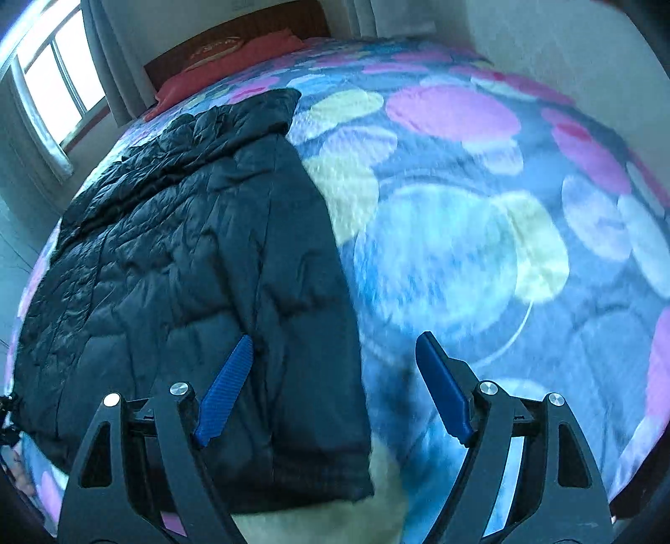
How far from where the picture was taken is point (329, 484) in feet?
0.282

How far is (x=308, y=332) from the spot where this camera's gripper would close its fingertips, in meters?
0.017

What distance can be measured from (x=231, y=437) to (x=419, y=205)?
0.586ft

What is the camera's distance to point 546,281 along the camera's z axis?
12.0 centimetres

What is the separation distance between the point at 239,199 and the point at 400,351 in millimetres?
151

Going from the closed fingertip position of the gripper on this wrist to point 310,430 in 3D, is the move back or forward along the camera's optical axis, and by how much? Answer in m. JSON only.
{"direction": "back", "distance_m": 0.030}

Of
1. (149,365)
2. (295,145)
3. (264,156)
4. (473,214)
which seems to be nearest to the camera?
(149,365)

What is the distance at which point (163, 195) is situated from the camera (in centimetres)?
22.5

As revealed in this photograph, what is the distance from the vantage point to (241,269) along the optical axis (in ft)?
0.477

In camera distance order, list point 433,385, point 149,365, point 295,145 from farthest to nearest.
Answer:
point 295,145 → point 149,365 → point 433,385

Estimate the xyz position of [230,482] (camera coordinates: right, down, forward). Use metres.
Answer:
(-0.050, 0.100, 0.084)

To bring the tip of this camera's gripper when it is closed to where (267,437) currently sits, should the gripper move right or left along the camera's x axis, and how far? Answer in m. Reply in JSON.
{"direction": "left", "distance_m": 0.034}

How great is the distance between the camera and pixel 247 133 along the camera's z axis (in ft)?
0.778

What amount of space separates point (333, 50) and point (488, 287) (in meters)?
1.015

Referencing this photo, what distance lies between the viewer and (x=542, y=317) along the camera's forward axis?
11.1 centimetres

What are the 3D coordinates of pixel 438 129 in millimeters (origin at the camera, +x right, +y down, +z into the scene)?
(101, -141, 215)

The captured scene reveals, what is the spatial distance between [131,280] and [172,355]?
0.095 meters

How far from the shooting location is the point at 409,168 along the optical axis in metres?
0.190

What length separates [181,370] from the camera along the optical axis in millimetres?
118

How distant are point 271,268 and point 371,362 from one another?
75mm

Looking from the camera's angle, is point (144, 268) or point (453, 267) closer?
point (453, 267)

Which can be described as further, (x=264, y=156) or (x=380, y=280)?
(x=264, y=156)

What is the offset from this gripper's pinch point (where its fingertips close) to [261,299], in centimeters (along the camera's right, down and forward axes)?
(-4.1, -2.1, 0.7)

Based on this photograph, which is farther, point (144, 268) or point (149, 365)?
point (144, 268)

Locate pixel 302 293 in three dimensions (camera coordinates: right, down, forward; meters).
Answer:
(-0.018, 0.012, 0.135)

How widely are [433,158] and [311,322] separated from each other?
0.539ft

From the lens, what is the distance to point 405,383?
0.115 m
